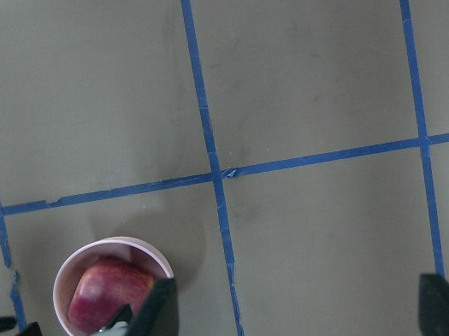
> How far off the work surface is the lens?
440 mm.
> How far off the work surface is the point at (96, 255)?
22 mm.
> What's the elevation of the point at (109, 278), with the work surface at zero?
57 mm.
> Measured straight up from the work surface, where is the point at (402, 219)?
0 mm.
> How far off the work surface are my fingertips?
285 mm.
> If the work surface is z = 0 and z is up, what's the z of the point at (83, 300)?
64 mm.
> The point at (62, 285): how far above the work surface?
44 mm.
